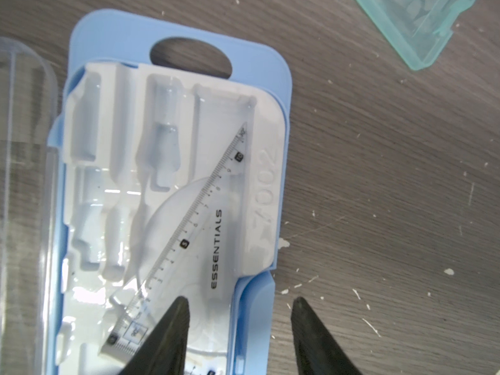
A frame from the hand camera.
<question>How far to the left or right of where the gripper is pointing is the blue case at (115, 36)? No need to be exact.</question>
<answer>Left by 6 cm.</answer>
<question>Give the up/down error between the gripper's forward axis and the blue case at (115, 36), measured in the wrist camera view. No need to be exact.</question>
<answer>Up by 10 cm.</answer>
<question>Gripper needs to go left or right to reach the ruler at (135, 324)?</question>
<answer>Left.</answer>
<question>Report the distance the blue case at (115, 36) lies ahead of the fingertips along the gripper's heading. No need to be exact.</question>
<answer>5 cm.</answer>
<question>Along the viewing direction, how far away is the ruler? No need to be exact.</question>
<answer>10 cm.</answer>
